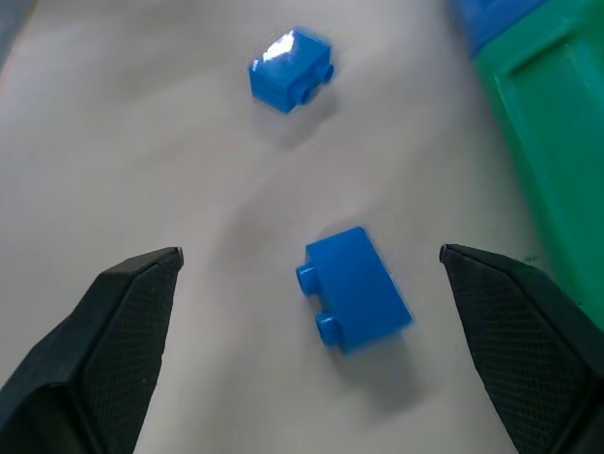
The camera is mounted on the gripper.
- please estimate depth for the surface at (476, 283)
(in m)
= 0.086
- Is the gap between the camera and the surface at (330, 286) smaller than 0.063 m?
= No
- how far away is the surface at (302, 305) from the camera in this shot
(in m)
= 0.130
